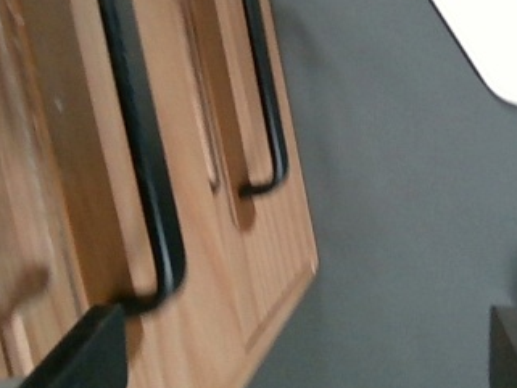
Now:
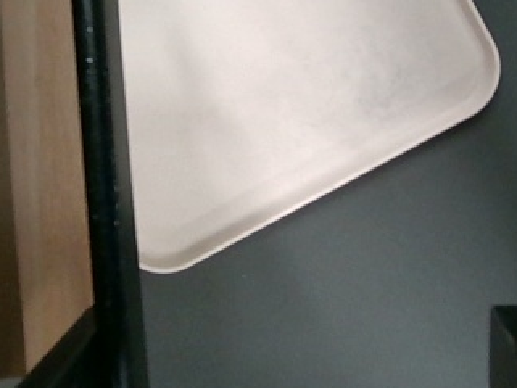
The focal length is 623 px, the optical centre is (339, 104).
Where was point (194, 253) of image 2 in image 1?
out of view
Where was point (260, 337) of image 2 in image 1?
out of view
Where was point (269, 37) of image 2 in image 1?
out of view
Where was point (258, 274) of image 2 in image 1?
out of view
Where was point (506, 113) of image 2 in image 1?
out of view
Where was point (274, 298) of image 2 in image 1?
out of view
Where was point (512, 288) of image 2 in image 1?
out of view
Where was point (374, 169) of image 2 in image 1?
out of view
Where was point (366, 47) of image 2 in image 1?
out of view
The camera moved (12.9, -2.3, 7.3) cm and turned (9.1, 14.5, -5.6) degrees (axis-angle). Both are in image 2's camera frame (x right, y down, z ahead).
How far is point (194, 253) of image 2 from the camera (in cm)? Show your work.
In image 1: out of view, so can't triangulate
Depth ≈ 39.6 cm
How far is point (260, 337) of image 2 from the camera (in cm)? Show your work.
In image 1: out of view, so can't triangulate
Depth ≈ 39.6 cm
